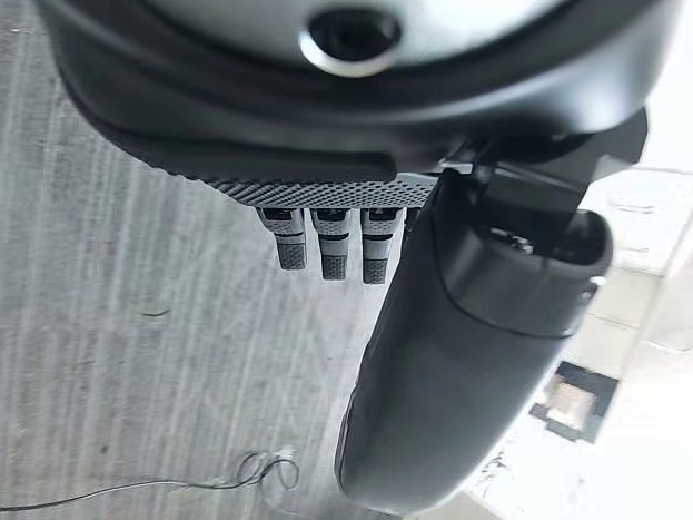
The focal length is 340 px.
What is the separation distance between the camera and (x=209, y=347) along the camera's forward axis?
0.70m

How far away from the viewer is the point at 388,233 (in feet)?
0.54

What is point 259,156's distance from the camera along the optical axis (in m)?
0.06

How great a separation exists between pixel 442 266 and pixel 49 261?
61.0 centimetres

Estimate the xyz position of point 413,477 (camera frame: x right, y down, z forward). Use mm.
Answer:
(16, 53, 79)

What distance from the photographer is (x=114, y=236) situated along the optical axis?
538mm

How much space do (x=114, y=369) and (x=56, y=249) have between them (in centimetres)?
21.9

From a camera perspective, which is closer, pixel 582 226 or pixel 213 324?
pixel 582 226

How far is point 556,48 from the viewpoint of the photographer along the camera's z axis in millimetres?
46

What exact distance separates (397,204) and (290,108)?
0.181 feet

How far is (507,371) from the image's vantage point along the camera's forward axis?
6.2cm

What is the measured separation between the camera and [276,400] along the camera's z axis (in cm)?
87.8

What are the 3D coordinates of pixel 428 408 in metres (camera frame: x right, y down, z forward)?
(0.017, 0.031, 0.069)

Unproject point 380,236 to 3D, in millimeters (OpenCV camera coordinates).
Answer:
(17, -12, 169)

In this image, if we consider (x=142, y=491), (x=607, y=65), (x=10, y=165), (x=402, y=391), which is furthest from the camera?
(x=142, y=491)

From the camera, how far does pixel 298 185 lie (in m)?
0.09

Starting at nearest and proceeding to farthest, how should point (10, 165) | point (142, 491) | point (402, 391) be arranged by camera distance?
point (402, 391) → point (10, 165) → point (142, 491)

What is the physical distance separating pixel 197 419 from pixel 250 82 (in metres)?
0.83

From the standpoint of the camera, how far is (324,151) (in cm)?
6.1

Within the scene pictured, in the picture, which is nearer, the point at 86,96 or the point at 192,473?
the point at 86,96

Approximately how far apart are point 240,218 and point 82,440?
1.518 ft

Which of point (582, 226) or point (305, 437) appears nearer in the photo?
point (582, 226)
